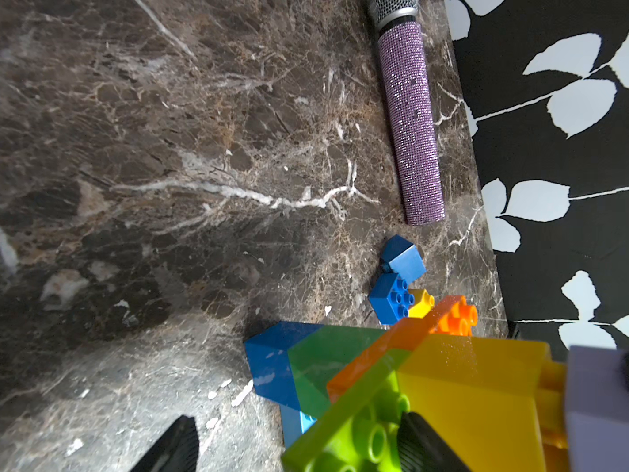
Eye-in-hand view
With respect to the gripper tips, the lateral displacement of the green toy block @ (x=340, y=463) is 0.5 in right.
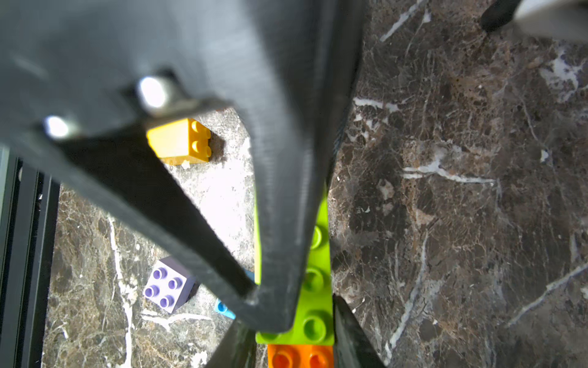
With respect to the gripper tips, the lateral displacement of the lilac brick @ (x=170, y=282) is 4.1 in left.
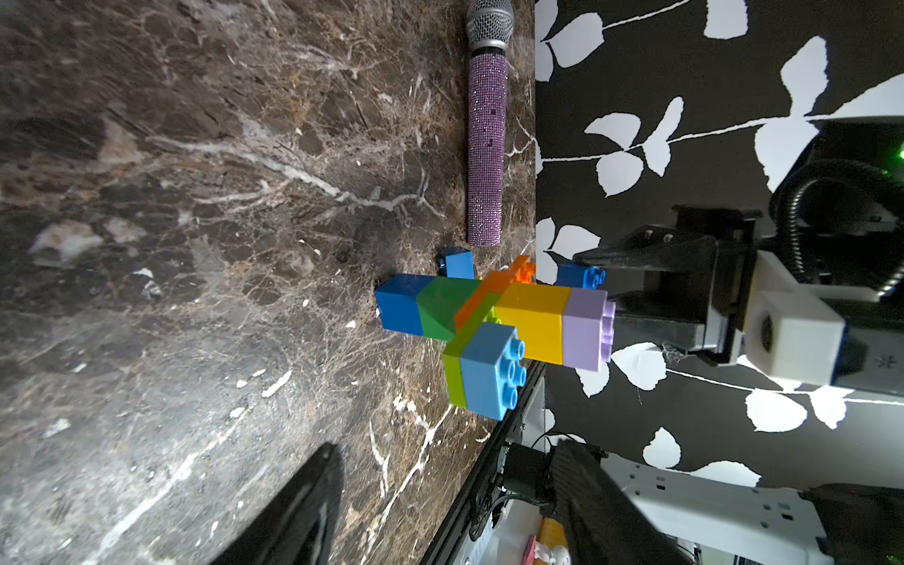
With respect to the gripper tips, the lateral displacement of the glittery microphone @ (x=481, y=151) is 1.6 in right.
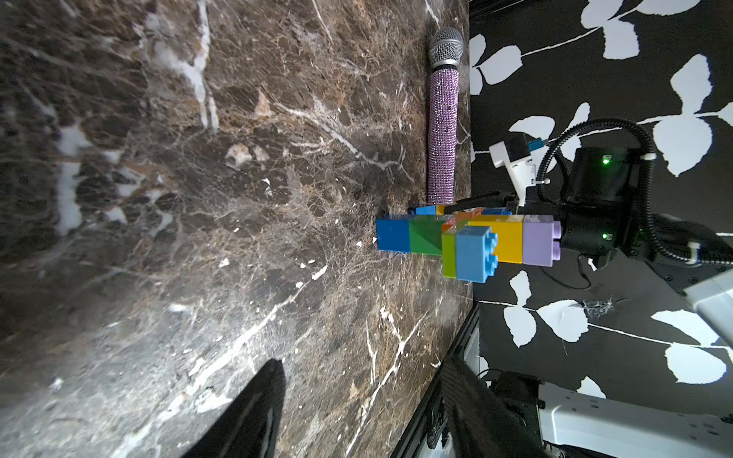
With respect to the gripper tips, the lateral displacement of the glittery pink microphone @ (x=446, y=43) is 4.8 in right.
